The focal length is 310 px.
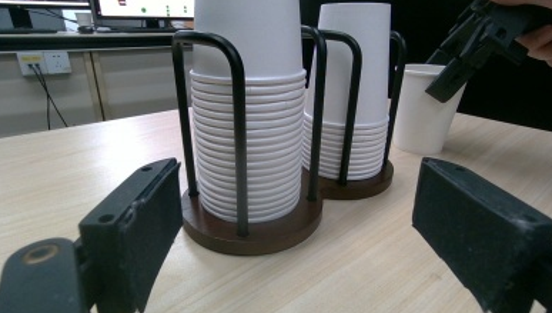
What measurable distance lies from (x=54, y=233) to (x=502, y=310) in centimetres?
24.7

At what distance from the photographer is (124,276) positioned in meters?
0.066

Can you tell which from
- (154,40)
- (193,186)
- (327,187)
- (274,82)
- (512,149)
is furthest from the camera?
(154,40)

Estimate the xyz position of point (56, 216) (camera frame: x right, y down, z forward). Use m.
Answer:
(-0.166, 0.045, 0.226)

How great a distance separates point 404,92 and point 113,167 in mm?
316

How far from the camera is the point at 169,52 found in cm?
155.6

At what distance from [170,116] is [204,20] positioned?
1.086ft

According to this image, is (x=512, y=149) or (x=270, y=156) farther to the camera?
(x=512, y=149)

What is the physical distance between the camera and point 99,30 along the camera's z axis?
1.522m

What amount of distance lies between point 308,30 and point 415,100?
186mm

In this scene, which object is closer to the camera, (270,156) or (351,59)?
(270,156)

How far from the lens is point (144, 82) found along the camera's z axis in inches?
60.34

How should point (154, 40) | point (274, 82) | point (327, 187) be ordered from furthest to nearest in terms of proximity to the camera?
point (154, 40) → point (327, 187) → point (274, 82)

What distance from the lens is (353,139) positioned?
0.250 meters

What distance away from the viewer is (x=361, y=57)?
21.7 centimetres

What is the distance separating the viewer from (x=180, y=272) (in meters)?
0.179

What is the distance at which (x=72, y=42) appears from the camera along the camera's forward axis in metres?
1.200

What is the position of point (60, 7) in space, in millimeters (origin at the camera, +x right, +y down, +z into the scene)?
(-1084, -747, 1501)

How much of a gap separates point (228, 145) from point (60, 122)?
1.503 meters

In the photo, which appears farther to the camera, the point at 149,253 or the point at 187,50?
the point at 187,50

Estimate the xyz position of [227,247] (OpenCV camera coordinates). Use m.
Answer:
(-0.030, 0.057, 0.191)

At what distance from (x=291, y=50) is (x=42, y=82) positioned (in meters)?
1.480

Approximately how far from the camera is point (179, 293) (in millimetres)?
165
